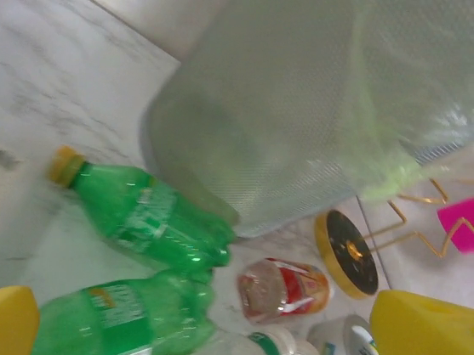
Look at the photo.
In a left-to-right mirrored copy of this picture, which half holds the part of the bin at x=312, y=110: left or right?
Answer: Left.
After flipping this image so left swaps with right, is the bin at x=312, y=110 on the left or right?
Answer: Left.
